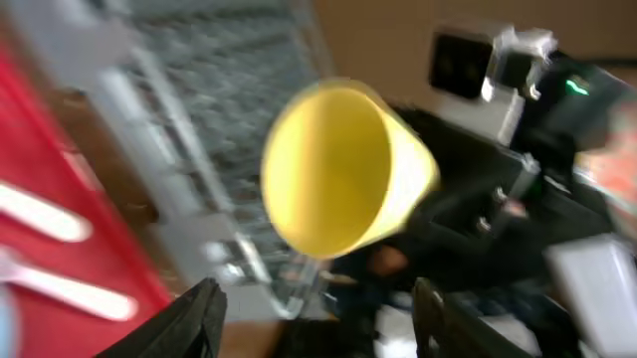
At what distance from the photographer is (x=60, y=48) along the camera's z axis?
289 mm

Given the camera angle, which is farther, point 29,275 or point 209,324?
point 29,275

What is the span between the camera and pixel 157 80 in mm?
385

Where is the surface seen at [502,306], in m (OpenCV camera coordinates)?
(0.099, 0.069, 0.173)

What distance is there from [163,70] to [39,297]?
274 millimetres

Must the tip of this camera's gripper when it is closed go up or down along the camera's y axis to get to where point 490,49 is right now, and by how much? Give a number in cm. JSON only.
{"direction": "up", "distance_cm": 10.6}

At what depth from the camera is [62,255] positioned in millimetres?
271

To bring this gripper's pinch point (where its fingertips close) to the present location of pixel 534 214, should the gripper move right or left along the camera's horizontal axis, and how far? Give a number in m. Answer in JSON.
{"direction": "right", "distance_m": 0.111}

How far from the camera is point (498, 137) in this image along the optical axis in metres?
0.178

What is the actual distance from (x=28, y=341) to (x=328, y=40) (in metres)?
0.779

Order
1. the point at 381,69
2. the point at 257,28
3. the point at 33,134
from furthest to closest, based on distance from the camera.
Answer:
the point at 381,69 > the point at 257,28 > the point at 33,134

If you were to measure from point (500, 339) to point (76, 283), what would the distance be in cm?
32.6

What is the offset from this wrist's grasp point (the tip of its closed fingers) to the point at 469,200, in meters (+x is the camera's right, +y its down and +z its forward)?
(0.072, -0.024, 0.058)

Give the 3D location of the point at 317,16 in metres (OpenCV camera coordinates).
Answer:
(-0.006, -0.405, 0.795)

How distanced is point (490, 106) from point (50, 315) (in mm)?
356

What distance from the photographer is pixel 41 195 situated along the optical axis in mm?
266

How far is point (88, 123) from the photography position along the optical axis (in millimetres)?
312

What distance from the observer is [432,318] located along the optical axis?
7.8 cm

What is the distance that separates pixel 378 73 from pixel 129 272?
2.276ft

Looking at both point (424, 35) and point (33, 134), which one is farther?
point (424, 35)

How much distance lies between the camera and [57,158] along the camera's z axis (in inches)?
10.93

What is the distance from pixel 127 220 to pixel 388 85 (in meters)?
0.664

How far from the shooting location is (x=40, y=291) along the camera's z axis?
0.251 m

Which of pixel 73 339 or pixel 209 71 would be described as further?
pixel 209 71

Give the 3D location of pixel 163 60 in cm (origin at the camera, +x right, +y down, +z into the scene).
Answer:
(-19.4, -15.0, 40.0)

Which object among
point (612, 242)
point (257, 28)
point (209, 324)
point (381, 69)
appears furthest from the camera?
point (381, 69)

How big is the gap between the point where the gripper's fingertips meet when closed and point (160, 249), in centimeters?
31.7
